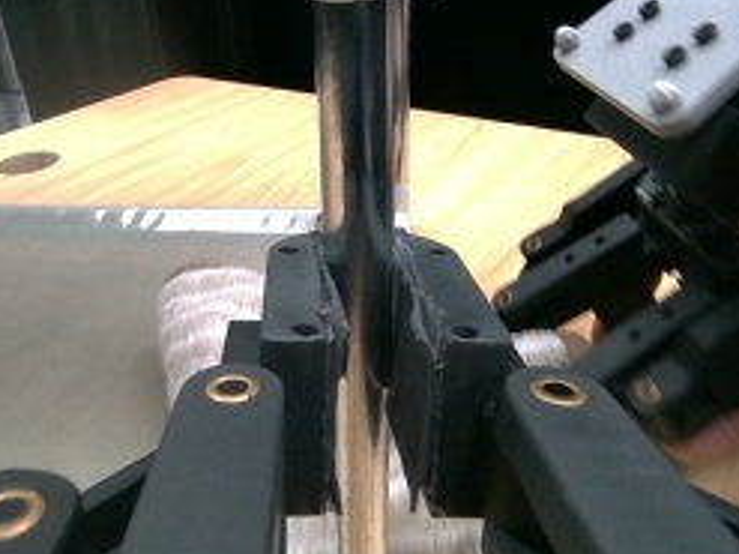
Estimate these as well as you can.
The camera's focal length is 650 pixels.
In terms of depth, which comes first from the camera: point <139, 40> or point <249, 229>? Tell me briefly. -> Point <249, 229>, it seems.
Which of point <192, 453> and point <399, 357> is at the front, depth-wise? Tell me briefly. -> Point <192, 453> is closer.
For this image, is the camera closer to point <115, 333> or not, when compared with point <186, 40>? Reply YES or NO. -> YES
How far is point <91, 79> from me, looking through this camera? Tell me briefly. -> Roughly 204.5 centimetres.
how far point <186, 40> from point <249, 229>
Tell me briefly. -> Around 126.0 centimetres.
